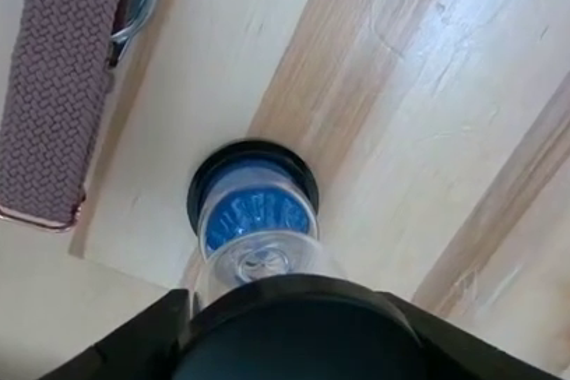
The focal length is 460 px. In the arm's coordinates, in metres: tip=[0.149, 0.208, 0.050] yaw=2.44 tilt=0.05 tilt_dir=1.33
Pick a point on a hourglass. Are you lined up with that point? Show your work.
Hourglass: pixel (259, 245)
Where the gripper would land: (281, 310)
Gap right in the image ≈ -0.005 m
Gap up in the image ≈ 0.015 m
Image right, in the arm's axes = (cos(yaw), sin(yaw)) = (cos(2.44), sin(2.44)) = (-0.764, 0.645)
Image up, in the arm's axes = (-sin(yaw), cos(yaw)) = (-0.645, -0.764)
Move = gap right * image right + gap up * image up = -0.005 * (-0.764, 0.645) + 0.015 * (-0.645, -0.764) = (-0.006, -0.015) m
New position = tip + move = (0.149, 0.208) + (-0.006, -0.015) = (0.143, 0.193) m
Distance to move = sqrt((-0.006)^2 + (-0.015)^2) = 0.016 m
Lined up (within 0.02 m)? 0.016 < 0.02, so yes
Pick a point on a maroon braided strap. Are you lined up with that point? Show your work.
Maroon braided strap: pixel (56, 98)
Where the gripper would land: (281, 310)
Gap right in the image ≈ -0.060 m
Gap up in the image ≈ 0.043 m
Image right, in the arm's axes = (cos(yaw), sin(yaw)) = (cos(2.44), sin(2.44)) = (-0.764, 0.645)
Image up, in the arm's axes = (-sin(yaw), cos(yaw)) = (-0.645, -0.764)
Move = gap right * image right + gap up * image up = -0.060 * (-0.764, 0.645) + 0.043 * (-0.645, -0.764) = (0.018, -0.072) m
New position = tip + move = (0.149, 0.208) + (0.018, -0.072) = (0.167, 0.136) m
Distance to move = sqrt(0.018^2 + (-0.072)^2) = 0.074 m
Lined up (within 0.02 m)? 0.074 >= 0.02, so no
